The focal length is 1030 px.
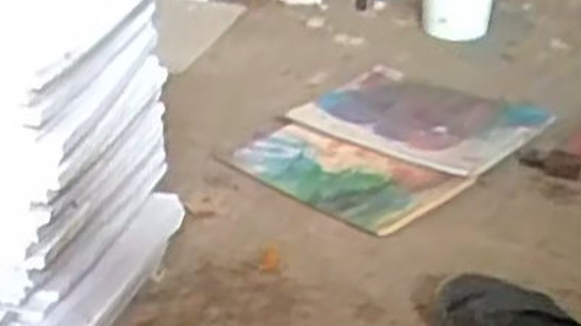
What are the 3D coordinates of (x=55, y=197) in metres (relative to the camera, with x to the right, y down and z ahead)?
(-0.194, 0.028, 0.843)

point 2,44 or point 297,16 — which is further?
point 297,16

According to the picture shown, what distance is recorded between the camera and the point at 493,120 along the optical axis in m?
1.49

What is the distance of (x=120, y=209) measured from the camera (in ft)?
3.33

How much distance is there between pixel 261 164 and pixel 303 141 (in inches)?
2.91

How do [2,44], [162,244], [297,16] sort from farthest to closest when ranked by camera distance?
1. [297,16]
2. [162,244]
3. [2,44]

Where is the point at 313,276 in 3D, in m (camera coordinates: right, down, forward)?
(0.026, 0.126, 1.152)

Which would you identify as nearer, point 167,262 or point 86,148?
point 86,148

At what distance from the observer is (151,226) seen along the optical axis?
107.8 cm

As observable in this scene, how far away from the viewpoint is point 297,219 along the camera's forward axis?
1237mm

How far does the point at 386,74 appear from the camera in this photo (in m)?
1.61

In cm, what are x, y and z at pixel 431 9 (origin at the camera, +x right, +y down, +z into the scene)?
(24.3, -26.7, 185.1)

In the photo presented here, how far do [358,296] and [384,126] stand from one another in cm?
33.8

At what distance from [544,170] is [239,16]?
675mm

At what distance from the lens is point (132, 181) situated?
1.04 m

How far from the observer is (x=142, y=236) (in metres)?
1.06

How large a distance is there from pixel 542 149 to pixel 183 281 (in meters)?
0.55

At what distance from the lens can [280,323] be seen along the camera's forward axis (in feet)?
3.51

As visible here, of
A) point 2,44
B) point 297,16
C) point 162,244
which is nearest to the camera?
point 2,44

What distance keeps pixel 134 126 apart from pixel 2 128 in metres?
0.23

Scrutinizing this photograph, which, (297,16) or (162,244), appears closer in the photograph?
(162,244)

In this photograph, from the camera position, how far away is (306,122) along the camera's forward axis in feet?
4.62

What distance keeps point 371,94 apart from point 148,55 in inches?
20.49
